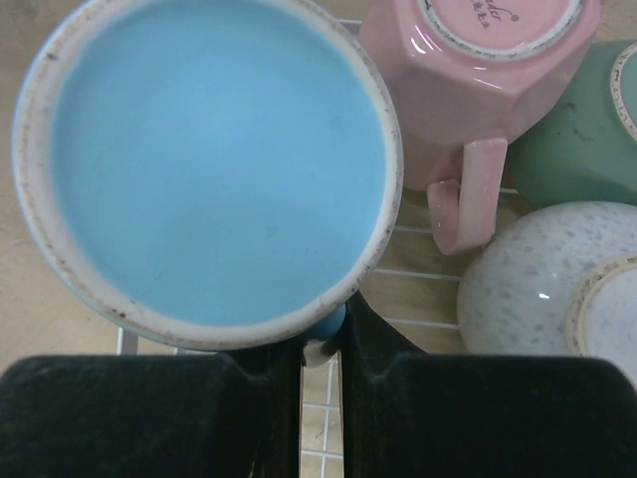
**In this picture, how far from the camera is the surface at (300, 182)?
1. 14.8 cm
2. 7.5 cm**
2. 7.5 cm

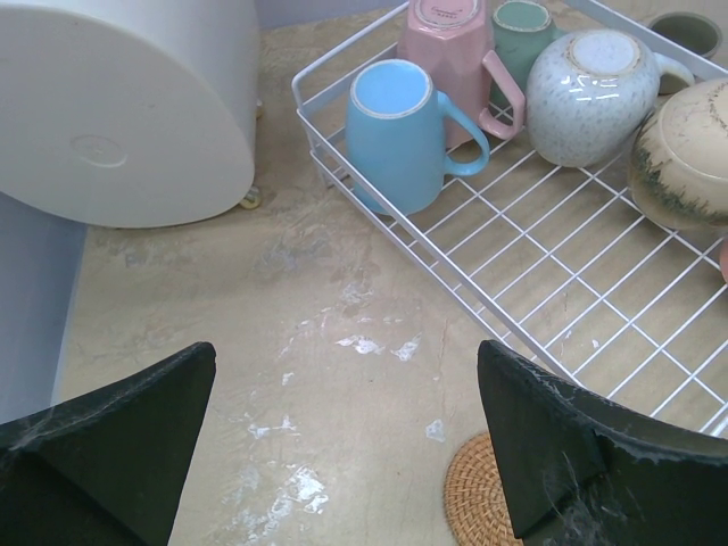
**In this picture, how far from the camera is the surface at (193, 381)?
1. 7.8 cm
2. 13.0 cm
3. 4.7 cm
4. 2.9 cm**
2. 13.0 cm

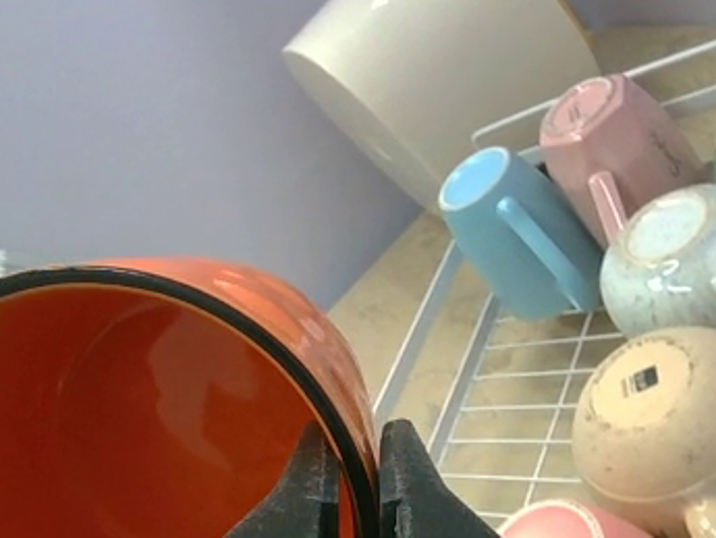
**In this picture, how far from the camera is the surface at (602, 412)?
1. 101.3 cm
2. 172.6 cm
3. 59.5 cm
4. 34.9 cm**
4. 34.9 cm

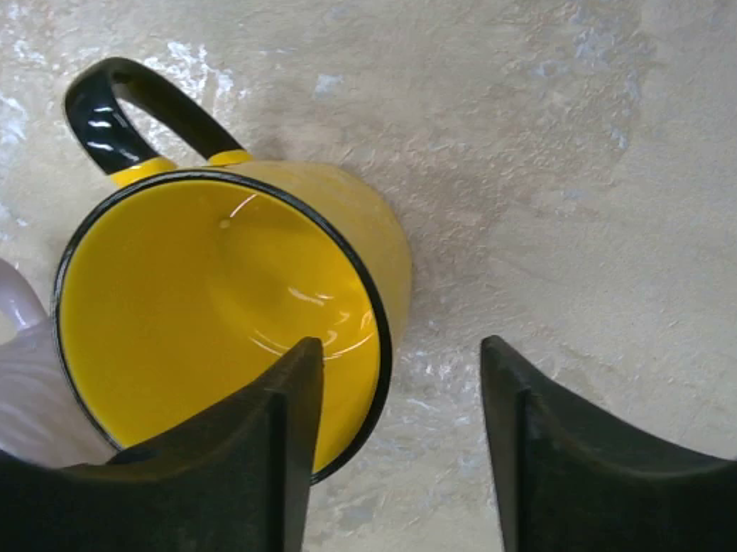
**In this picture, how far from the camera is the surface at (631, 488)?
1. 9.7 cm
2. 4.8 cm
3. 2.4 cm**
2. 4.8 cm

